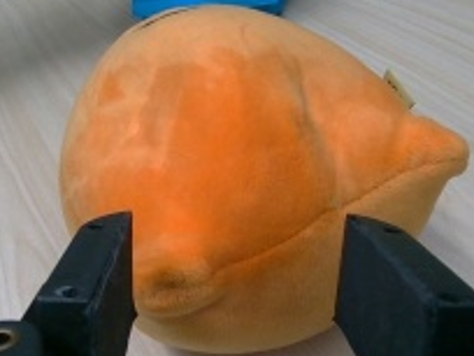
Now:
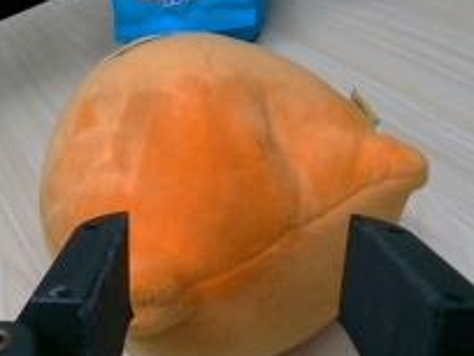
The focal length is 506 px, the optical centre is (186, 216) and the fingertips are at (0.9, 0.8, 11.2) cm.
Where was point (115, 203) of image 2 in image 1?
[142, 179]
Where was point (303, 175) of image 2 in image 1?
[340, 156]
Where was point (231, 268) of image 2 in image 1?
[263, 251]
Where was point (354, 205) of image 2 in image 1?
[390, 190]
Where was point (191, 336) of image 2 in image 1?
[217, 319]
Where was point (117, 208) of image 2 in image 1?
[141, 188]
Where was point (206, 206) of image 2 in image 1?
[240, 185]
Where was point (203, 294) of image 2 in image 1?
[233, 277]
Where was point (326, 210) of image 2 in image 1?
[362, 194]
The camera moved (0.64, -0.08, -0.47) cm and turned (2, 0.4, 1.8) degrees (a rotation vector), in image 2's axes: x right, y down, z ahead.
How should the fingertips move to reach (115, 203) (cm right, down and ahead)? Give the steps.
In image 1: (142, 179)
Lens distortion: small
With the camera's turn undone = (142, 179) rotated by (-2, -0.4, -1.8) degrees = (138, 198)
Parallax in x = 138 - 115 = 23 px
Pixels from centre = 138 - 186 = -48 px
Depth = (focal length * move right - pixels from centre * move ahead) / parallax = (506 * 0.64 - (-48) * (-0.47)) / 23 = (323.84 - 22.56) / 23 = 301.28 / 23 = 13.1 cm
Right of the camera = (x - centre x) * depth / focal length = (115 - 186) * 13.1 / 506 = -1.8 cm
Down from the camera = (y - centre y) * depth / focal length = (203 - 216) * 13.1 / 506 = -0.3 cm
Offset = (right, down, depth) - fingertips = (-1.8, -0.3, 13.1) - (0.9, 0.8, 11.2) = (-2.7, -1.1, 1.9) cm
If I closed now, would that point be between the fingertips? no
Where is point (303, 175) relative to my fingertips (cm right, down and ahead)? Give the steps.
In image 1: (340, 156)
Lens distortion: small
With the camera's turn undone = (340, 156) rotated by (-2, -0.4, -1.8) degrees = (334, 169)
Parallax in x = 334 - 303 = 31 px
Pixels from centre = 334 - 186 = 148 px
Depth = (focal length * move right - pixels from centre * move ahead) / parallax = (506 * 0.64 - 148 * (-0.47)) / 31 = (323.84 - (-69.56)) / 31 = 393.4 / 31 = 12.7 cm
Right of the camera = (x - centre x) * depth / focal length = (303 - 186) * 12.7 / 506 = 2.9 cm
Down from the camera = (y - centre y) * depth / focal length = (175 - 216) * 12.7 / 506 = -1.0 cm
Offset = (right, down, depth) - fingertips = (2.9, -1.0, 12.7) - (0.9, 0.8, 11.2) = (2.0, -1.8, 1.5) cm
If I closed now, would that point be between the fingertips? no
